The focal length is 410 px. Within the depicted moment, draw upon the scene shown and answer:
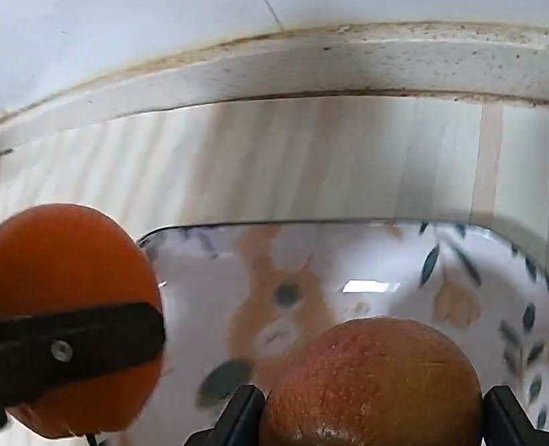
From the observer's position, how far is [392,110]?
22.9 cm

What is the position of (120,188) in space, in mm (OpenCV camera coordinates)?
(-124, -30, 315)

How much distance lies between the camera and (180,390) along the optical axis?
0.218 m

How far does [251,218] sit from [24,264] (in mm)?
147

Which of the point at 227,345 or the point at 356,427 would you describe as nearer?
the point at 356,427

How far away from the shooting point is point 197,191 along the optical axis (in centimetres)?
27.4

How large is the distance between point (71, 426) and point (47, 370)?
0.117ft

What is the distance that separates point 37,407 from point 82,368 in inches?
1.20

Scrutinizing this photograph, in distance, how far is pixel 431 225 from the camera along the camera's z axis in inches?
6.55

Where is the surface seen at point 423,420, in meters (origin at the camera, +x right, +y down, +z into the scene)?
(0.030, 0.041, 0.076)

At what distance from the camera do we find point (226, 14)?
0.226 metres

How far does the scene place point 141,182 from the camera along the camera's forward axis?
0.305 m

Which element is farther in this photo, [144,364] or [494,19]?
[494,19]

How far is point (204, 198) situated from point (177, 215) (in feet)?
0.075

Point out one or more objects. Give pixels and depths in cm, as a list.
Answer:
- apple [372, 421]: 7.6 cm

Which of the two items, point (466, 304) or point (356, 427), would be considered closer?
point (356, 427)

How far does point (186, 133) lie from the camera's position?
30.1 cm

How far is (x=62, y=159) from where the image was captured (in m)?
0.382
